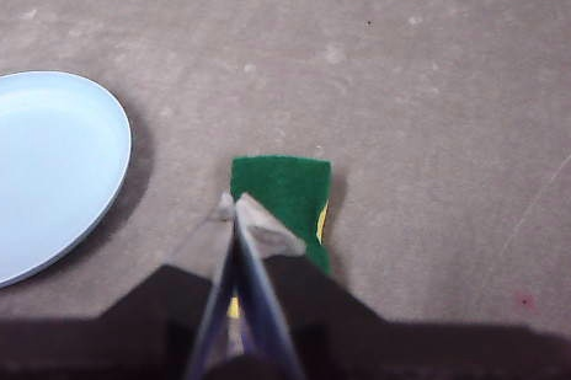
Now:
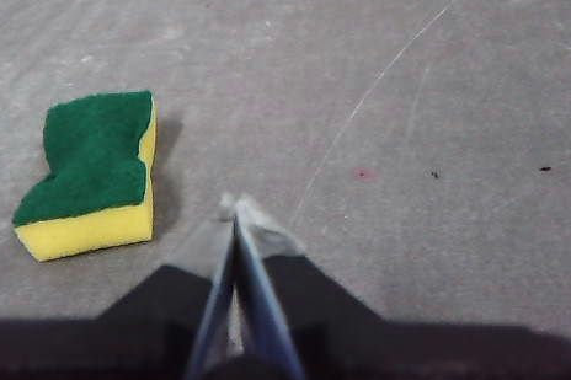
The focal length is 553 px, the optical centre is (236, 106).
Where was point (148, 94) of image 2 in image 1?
[326, 164]
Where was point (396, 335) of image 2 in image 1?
on the gripper
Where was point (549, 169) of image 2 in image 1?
out of view
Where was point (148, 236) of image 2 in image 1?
hidden
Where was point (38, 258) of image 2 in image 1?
hidden
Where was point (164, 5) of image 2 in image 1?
[324, 10]
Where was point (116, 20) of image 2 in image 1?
[275, 18]
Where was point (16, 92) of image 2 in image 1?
[185, 96]
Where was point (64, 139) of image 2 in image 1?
hidden
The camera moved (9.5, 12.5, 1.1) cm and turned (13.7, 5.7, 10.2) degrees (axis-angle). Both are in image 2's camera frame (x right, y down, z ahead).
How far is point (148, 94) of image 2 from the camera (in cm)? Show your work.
Match in image 1: (326, 164)
Lens distortion: small
Without the rotation = (326, 164) rotated by (-13.7, -5.7, -10.2) degrees = (295, 289)
Parallax in y = 289 - 94 = 195 px
Pixels from centre = 289 - 106 = 183 px
Depth = (focal length * move down - pixels from centre * move ahead) / parallax = (553 * 12.5 - 183 * 1.1) / 195 = (6912.5 - 201.3) / 195 = 6711.2 / 195 = 34.4 cm
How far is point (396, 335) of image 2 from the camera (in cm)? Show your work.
Match in image 1: it moves with the camera, so can't triangulate
Depth by eye ≈ 5.7 cm
